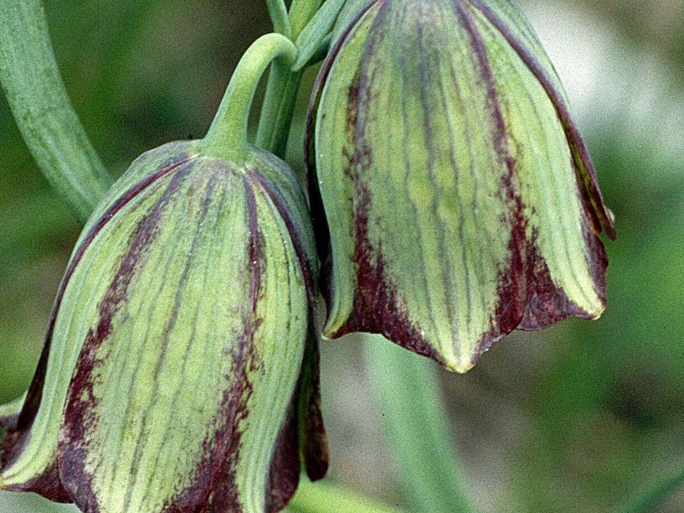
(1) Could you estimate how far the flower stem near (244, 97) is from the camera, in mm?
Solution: roughly 193 millimetres
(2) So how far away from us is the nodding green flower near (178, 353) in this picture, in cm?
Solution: roughly 19.3 centimetres
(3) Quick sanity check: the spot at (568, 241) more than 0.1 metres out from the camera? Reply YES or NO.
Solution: YES
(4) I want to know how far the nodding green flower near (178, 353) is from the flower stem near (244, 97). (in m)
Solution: roughly 0.020 metres
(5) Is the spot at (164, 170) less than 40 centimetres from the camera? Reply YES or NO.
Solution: YES
